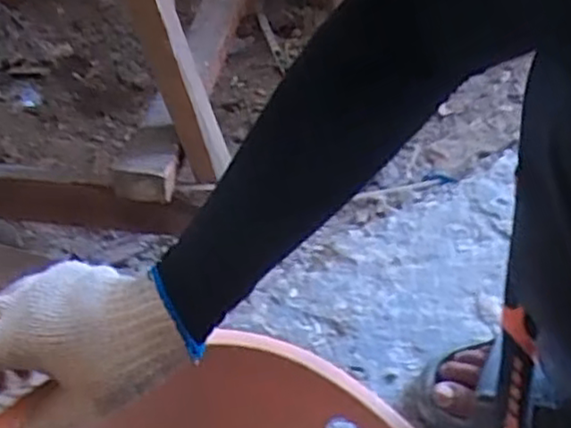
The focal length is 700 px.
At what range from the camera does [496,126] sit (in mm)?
1147

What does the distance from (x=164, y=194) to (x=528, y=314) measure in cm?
37.2

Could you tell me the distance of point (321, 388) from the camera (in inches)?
21.11

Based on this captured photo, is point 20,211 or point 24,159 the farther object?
point 24,159

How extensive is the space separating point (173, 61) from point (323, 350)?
1.075 ft

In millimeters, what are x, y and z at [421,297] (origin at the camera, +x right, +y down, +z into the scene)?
(143, 90, 755)

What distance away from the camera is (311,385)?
535mm

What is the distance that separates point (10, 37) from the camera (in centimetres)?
142.3

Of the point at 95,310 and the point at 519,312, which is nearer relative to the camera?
the point at 95,310

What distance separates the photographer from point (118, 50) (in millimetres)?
1355

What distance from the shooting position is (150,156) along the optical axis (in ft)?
2.430

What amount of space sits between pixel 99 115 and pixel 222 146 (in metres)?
0.515

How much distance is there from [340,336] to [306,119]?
1.170 feet

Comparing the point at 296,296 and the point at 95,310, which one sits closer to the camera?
the point at 95,310

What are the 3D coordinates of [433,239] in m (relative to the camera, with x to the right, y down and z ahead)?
(0.170, 0.030, 0.826)

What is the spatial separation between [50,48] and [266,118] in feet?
3.623

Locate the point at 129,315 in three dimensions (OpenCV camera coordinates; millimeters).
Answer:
(-96, 63, 420)

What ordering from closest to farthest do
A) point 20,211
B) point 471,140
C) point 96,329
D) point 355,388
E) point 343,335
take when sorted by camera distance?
1. point 96,329
2. point 355,388
3. point 343,335
4. point 20,211
5. point 471,140

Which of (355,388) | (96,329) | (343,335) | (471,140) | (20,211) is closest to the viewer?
(96,329)

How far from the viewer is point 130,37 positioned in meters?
1.327

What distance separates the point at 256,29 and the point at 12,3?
21.15 inches

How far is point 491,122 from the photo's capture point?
3.753ft

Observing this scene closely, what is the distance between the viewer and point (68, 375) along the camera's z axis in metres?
0.410
